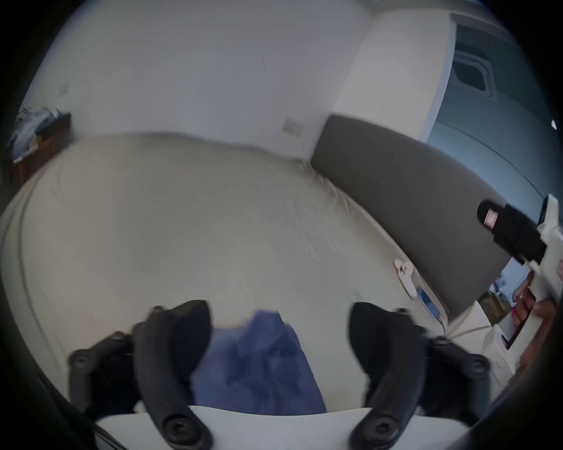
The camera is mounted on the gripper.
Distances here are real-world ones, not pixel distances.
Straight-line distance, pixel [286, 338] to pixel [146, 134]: 1.404 meters.
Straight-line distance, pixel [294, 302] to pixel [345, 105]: 1.421 meters.
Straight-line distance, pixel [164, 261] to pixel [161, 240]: 0.056 meters.
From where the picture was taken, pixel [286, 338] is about 0.229 meters away.
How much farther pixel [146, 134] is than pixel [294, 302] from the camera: 0.501 meters.
